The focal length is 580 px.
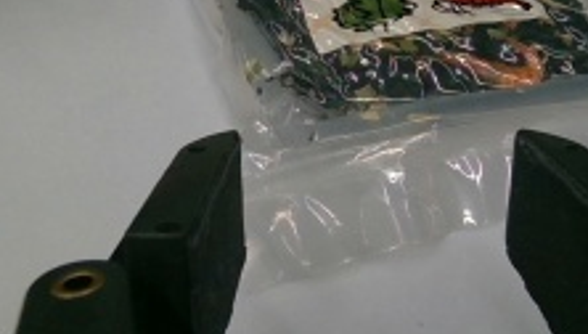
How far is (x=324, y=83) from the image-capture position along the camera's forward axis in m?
0.203

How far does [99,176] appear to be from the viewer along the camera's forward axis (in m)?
0.198

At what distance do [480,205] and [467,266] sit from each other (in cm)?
2.3

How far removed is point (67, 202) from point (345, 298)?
95 mm

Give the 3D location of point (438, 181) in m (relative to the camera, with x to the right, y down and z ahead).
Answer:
(0.048, 0.005, 0.189)

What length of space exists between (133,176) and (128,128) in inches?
0.90

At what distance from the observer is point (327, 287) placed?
0.550 ft

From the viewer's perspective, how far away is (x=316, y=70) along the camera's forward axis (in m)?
0.206

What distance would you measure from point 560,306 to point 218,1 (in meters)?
0.193

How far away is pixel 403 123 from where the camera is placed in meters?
0.197

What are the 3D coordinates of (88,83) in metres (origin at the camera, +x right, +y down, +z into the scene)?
(-0.080, -0.033, 0.229)

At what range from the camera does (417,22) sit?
0.219 m

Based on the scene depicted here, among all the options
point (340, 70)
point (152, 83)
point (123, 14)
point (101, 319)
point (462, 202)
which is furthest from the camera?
point (123, 14)

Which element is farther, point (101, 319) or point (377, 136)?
point (377, 136)

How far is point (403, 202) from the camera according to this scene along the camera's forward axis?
0.186m

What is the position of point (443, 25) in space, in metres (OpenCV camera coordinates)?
(0.058, -0.055, 0.218)

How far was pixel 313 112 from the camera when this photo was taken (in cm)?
19.7

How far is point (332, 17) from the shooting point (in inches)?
8.73

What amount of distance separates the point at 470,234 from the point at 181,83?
12.3cm

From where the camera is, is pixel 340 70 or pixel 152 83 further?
pixel 152 83

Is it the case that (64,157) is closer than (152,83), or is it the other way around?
(64,157)

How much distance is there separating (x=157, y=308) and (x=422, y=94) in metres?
0.147

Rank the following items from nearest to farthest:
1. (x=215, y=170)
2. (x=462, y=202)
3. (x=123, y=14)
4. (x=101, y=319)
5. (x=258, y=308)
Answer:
(x=101, y=319) < (x=215, y=170) < (x=258, y=308) < (x=462, y=202) < (x=123, y=14)
